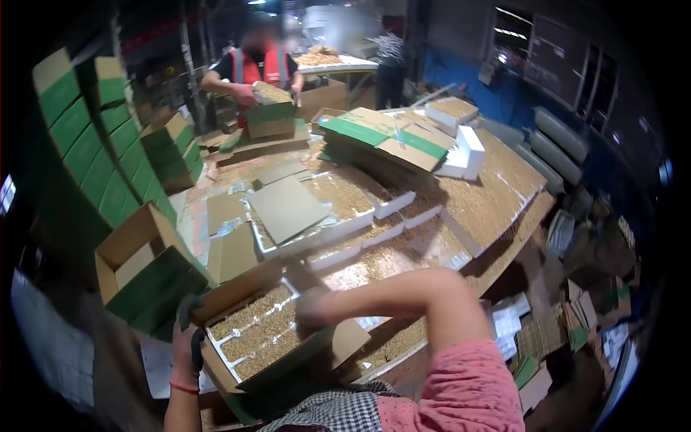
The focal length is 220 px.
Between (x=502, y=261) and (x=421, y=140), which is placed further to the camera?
(x=502, y=261)

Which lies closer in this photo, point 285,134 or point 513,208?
point 513,208

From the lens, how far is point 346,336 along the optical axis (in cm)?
51.6

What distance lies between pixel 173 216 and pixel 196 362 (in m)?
0.800

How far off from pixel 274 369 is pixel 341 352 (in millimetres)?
175

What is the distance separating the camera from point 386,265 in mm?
722

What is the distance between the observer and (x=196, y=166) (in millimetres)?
1009

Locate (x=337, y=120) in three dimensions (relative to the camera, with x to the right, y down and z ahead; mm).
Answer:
(5, -347, 787)

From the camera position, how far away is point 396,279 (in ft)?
0.957

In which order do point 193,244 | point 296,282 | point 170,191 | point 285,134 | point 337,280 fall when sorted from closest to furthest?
1. point 296,282
2. point 337,280
3. point 193,244
4. point 170,191
5. point 285,134

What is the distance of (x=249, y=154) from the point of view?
1.120 m

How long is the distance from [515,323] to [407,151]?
1.448 meters

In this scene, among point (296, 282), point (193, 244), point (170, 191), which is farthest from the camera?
point (170, 191)

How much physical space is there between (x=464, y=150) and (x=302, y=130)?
34.44 inches

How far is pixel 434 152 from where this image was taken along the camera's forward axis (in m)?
0.641

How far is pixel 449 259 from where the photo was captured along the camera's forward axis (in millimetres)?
734

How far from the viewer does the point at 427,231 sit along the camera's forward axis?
0.819m

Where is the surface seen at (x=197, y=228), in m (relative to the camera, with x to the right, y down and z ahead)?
(-0.591, 0.069, 0.807)

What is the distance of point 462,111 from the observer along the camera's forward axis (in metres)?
1.217

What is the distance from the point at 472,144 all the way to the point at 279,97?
0.966 meters

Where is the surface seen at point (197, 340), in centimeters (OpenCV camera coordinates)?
(-23.7, 22.0, 27.5)

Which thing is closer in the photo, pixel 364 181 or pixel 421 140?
pixel 421 140

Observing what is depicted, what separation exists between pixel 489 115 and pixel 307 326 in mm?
3278
